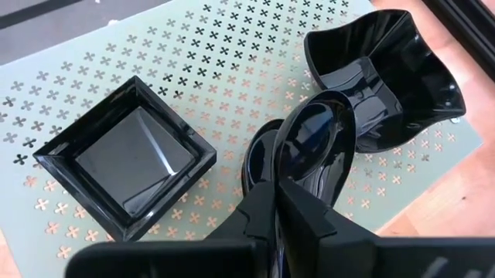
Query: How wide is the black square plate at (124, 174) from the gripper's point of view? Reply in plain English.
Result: 6.5 centimeters wide.
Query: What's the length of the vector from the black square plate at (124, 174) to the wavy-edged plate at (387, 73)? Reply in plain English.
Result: It's about 19.8 centimeters.
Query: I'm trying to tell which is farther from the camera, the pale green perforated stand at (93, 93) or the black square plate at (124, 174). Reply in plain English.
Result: My answer is the pale green perforated stand.
